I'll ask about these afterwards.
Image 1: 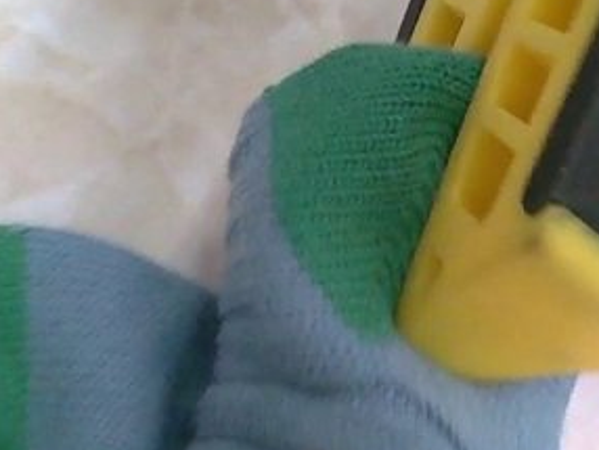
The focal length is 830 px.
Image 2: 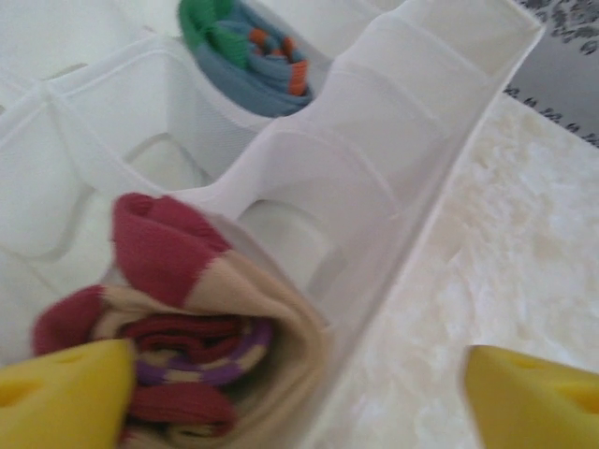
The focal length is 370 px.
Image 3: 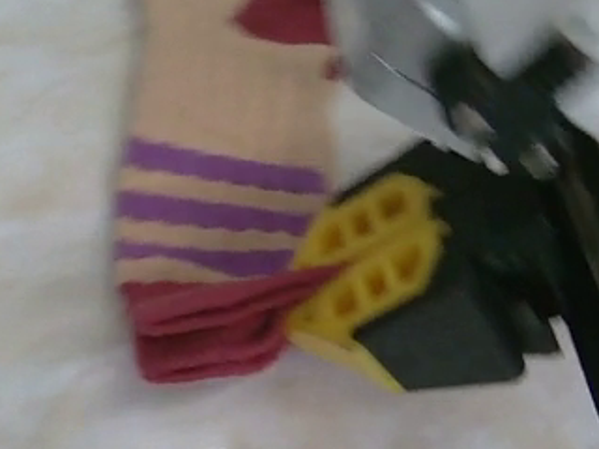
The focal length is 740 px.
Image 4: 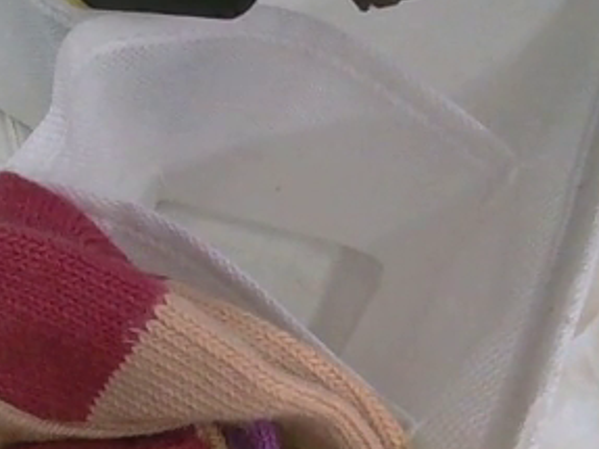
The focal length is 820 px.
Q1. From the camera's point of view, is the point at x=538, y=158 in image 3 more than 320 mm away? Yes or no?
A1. No.

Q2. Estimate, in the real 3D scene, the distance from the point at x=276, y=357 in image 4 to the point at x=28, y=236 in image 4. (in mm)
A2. 34 mm.

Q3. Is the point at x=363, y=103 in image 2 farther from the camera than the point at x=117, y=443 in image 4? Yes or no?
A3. Yes.

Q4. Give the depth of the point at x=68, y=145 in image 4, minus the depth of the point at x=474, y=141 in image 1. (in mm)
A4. 61 mm.

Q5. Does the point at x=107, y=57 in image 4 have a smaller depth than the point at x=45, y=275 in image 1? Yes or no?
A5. No.

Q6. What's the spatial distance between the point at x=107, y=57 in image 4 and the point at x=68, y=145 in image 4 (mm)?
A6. 19 mm.

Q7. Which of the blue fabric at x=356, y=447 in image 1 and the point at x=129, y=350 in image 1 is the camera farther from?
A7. The point at x=129, y=350 in image 1.

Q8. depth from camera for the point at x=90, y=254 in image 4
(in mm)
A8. 96 mm.

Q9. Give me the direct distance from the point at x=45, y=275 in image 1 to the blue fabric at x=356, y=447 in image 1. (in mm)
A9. 53 mm.

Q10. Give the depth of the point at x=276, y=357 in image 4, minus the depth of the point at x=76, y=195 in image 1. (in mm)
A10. -45 mm.

